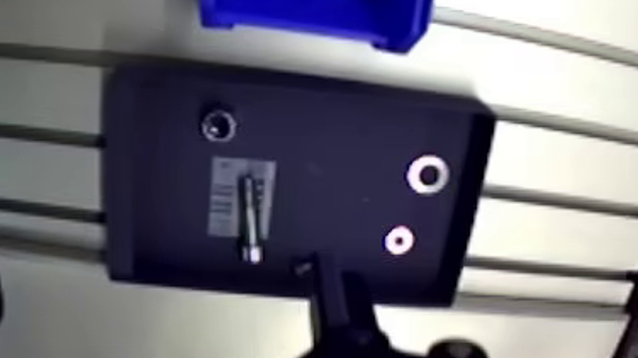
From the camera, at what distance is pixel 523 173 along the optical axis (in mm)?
392

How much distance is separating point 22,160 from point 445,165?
254mm

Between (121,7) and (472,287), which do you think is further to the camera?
(472,287)

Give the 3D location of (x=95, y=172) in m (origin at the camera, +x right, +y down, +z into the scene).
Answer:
(-0.133, -0.004, 0.374)

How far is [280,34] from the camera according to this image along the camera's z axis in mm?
351

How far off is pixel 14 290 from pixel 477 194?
0.974ft

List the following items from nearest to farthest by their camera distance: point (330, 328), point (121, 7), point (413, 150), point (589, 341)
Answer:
1. point (330, 328)
2. point (121, 7)
3. point (413, 150)
4. point (589, 341)

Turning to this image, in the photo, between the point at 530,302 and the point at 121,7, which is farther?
the point at 530,302

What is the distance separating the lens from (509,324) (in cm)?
42.0

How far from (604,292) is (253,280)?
0.251 m

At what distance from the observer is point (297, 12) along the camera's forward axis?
0.319 metres

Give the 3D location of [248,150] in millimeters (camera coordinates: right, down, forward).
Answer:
(-40, -16, 368)

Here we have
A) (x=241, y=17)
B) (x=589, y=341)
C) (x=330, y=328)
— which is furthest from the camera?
(x=589, y=341)

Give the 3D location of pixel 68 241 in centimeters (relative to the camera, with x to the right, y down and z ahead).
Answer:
(-15.9, 4.0, 39.2)

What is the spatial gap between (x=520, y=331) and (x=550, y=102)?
0.157 meters

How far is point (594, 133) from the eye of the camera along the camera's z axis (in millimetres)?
391

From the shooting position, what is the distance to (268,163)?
1.222ft

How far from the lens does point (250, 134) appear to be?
1.197ft

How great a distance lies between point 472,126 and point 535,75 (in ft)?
0.166

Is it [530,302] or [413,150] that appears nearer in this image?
[413,150]

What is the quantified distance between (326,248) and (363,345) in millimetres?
275

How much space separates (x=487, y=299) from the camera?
42.5 cm

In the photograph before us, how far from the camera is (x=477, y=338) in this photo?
1.384ft
